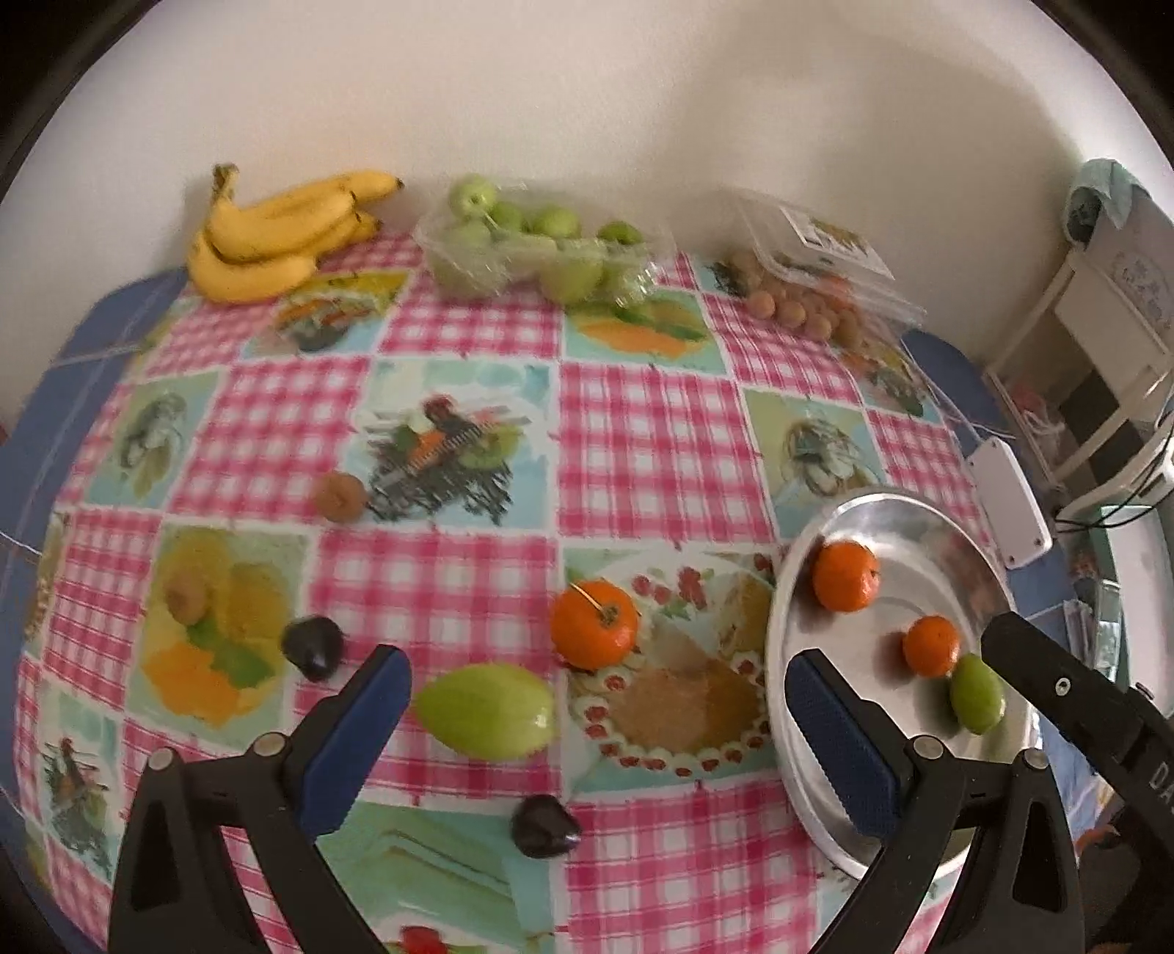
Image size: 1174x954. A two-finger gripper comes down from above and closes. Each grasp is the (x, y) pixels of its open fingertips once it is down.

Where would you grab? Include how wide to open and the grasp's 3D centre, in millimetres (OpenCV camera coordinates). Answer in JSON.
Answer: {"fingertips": [[533, 595], [648, 666]], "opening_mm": 58, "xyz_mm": [-2, 50, 190]}

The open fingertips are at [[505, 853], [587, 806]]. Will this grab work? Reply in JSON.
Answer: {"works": true}

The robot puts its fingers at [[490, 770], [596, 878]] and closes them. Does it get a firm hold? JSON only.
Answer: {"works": false, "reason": "blocked"}

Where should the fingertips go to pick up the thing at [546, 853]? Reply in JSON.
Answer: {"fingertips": [[486, 837], [602, 813]]}

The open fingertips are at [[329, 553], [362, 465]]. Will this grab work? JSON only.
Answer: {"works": true}

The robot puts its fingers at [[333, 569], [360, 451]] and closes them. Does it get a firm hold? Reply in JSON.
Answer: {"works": true}

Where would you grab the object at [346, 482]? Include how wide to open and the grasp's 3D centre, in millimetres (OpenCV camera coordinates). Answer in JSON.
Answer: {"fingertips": [[308, 531], [384, 481]], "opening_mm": 48, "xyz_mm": [-124, -5, 202]}

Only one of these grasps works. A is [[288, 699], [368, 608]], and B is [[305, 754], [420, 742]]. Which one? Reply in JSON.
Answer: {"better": "A", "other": "misses"}

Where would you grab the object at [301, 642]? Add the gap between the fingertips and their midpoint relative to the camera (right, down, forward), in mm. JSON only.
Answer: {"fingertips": [[299, 699], [345, 602]], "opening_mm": 51, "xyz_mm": [-121, 60, 166]}

